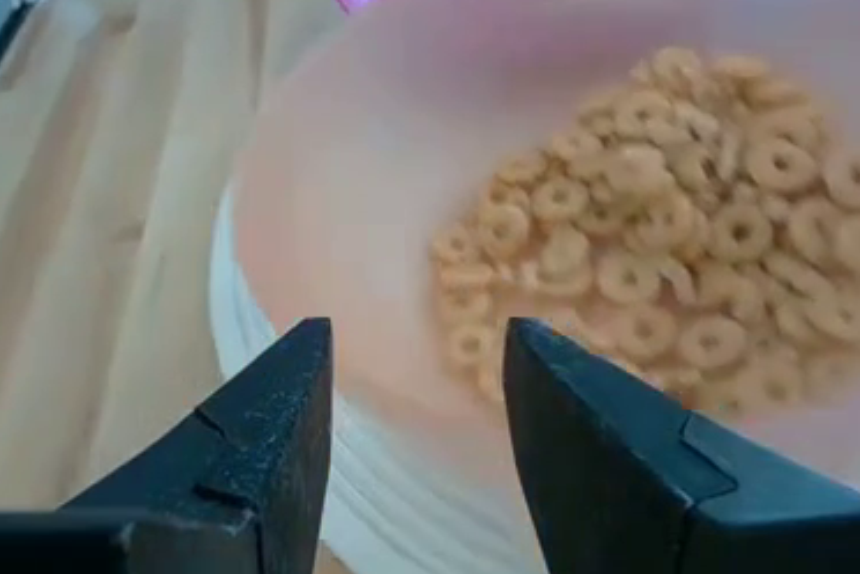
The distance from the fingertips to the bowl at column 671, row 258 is 11 centimetres.
